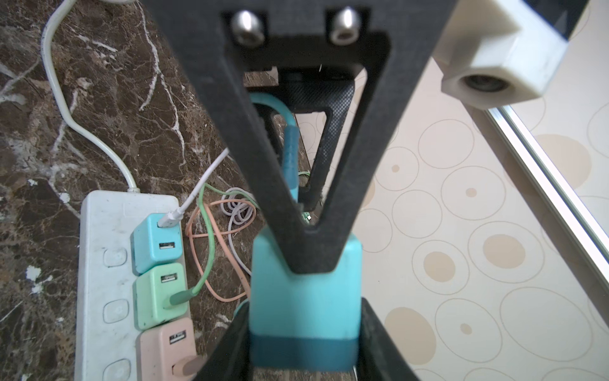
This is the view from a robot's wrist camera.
**Question:** Less than 4 in between the lens and the plug at pixel (303, 290)? True or false?
**Answer:** true

**Question:** Less than 4 in between the lens and the strip at pixel (98, 264)? True or false?
**Answer:** false

**Question:** Less than 8 in between the lens and the surface at (59, 41)? True or false?
**Answer:** false

**Question:** Less than 20 in between the lens and the surface at (225, 255)? True or false?
**Answer:** true

**Question:** Less than 34 in between the lens and the surface at (538, 311)? True or false?
**Answer:** true

**Question:** Less than 1 in between the lens and the surface at (227, 332)? True or false?
**Answer:** false

